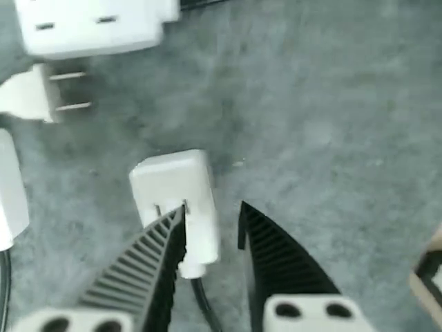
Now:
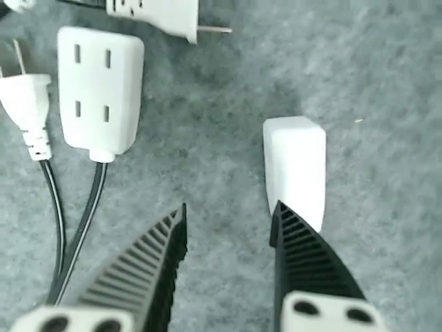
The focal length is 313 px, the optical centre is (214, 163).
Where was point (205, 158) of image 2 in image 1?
[101, 225]
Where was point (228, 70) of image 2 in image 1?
[99, 141]
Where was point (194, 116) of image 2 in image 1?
[80, 189]
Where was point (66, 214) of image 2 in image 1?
out of view
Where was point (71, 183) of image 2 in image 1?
out of view
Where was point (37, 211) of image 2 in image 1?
out of view
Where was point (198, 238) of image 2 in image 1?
hidden
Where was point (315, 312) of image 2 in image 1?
on the gripper
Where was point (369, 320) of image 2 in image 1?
on the gripper
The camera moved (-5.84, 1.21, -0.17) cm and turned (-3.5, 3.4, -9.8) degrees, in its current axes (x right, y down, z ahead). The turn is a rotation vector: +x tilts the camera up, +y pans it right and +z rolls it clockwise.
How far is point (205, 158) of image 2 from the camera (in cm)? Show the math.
In image 1: (101, 225)
Lens distortion: small
With the camera's turn undone = (101, 225) rotated by (3.5, -3.4, 9.8) degrees = (73, 185)
Disparity in x = 73 - 205 = -132 px
Pixels from centre = 73 - 214 = -141 px
Depth = (focal length × move right - pixels from centre × move ahead) / disparity = (313 × (-5.84) - (-141) × (-0.17)) / (-132) = (-1827.92 - 23.97) / (-132) = -1851.89 / (-132) = 14.0 cm
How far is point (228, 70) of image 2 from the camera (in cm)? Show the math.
In image 1: (99, 141)
Lens distortion: small
With the camera's turn undone = (99, 141) rotated by (3.5, -3.4, 9.8) degrees = (84, 99)
Disparity in x = 84 - 228 = -144 px
Pixels from centre = 84 - 214 = -130 px
Depth = (focal length × move right - pixels from centre × move ahead) / disparity = (313 × (-5.84) - (-130) × (-0.17)) / (-144) = (-1827.92 - 22.1) / (-144) = -1850.02 / (-144) = 12.8 cm
